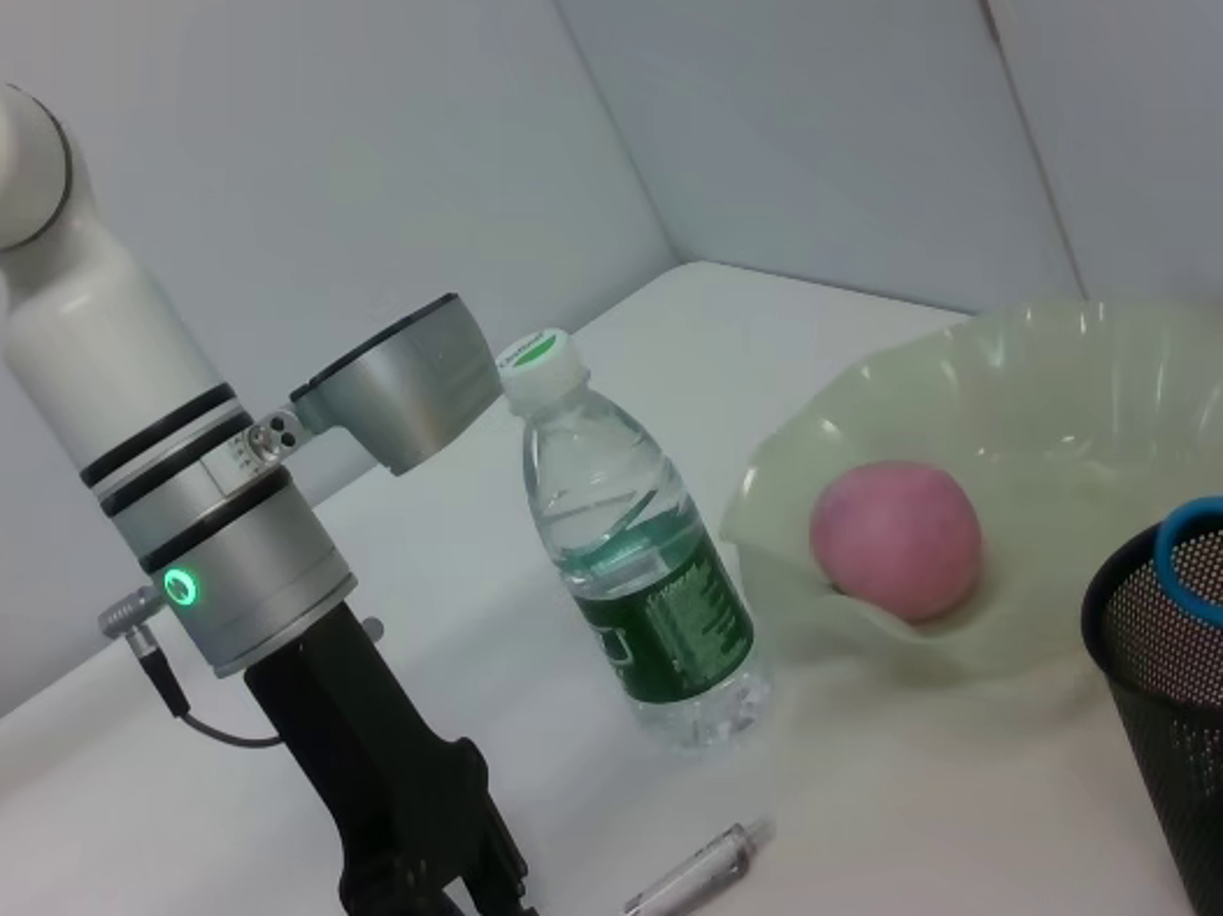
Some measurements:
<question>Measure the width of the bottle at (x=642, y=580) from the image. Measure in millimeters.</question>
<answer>roughly 58 millimeters</answer>
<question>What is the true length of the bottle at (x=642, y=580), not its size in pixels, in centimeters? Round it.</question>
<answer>roughly 18 centimeters</answer>
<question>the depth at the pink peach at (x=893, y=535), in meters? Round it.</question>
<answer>roughly 0.54 meters</answer>
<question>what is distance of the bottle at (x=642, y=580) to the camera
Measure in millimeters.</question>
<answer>roughly 528 millimeters</answer>
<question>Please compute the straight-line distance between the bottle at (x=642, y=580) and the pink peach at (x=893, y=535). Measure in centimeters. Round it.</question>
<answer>roughly 10 centimeters</answer>
